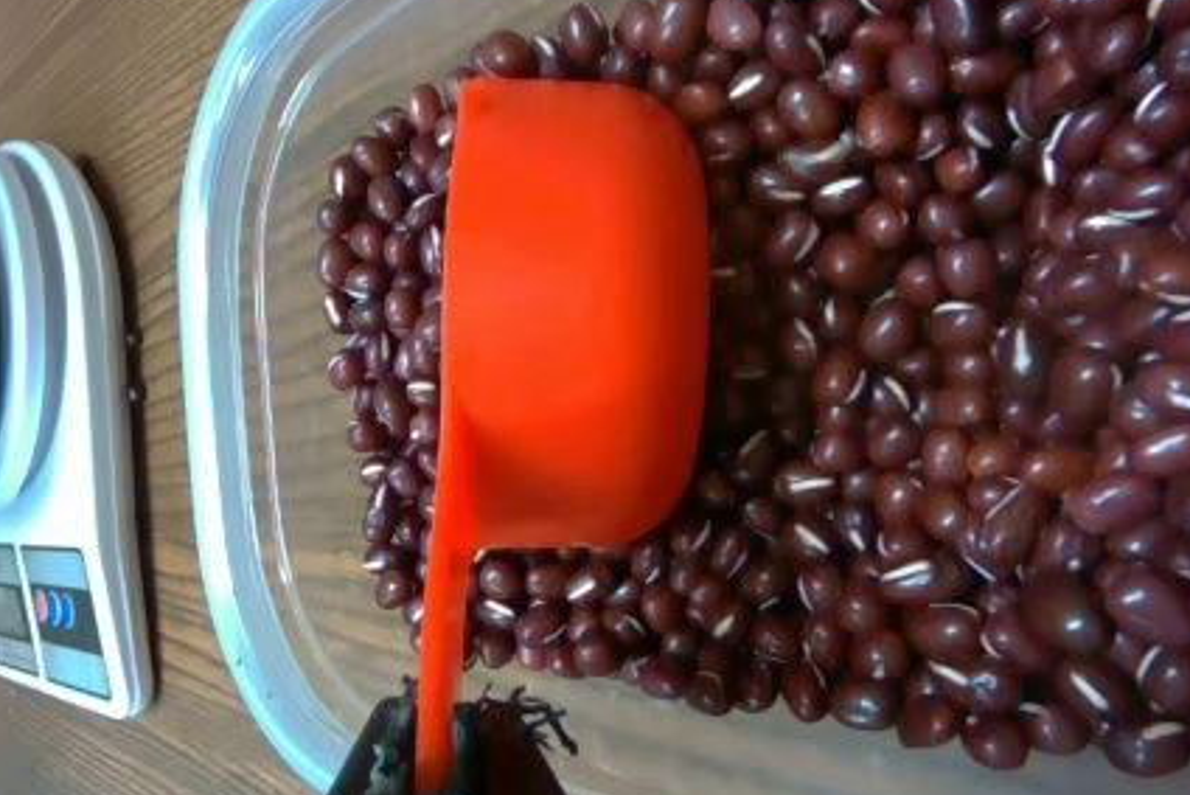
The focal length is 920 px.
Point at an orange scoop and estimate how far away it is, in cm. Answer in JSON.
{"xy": [576, 259], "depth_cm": 9.9}
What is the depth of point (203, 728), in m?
0.301
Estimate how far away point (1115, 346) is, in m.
0.093
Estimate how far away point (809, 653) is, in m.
0.112
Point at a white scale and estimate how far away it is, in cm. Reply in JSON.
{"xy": [51, 498], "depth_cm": 33.2}
